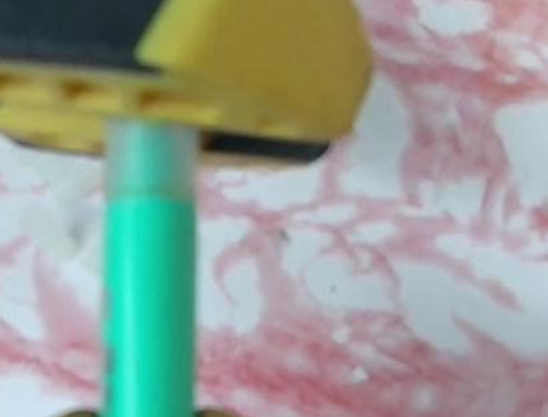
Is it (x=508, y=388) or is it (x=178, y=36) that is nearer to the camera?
(x=178, y=36)

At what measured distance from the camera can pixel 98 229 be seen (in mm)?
271

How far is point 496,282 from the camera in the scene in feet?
0.735

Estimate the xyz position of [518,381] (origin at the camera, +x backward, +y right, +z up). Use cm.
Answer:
(-20.0, 10.4, -7.1)

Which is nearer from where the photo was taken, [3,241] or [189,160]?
[189,160]

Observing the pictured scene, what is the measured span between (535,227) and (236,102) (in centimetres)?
21.0

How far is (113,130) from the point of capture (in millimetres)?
81

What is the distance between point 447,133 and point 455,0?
0.105 meters

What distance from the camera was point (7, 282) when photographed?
0.264 meters

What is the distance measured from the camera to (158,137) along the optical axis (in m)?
0.080

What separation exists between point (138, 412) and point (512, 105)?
257 mm

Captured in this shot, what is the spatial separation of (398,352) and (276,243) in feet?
0.249

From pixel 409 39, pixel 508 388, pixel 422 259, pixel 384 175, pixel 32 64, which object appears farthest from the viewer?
pixel 409 39

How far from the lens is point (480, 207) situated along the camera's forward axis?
243 millimetres

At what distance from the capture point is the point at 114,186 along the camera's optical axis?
0.262 ft

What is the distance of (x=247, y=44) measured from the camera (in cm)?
6.2

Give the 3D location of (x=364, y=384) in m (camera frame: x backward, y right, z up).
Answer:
(-0.213, 0.039, -0.070)

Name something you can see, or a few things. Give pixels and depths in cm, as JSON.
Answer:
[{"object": "thin green marker pen", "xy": [146, 320], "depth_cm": 7.6}, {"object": "paler green cap", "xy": [149, 158], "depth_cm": 8.0}]
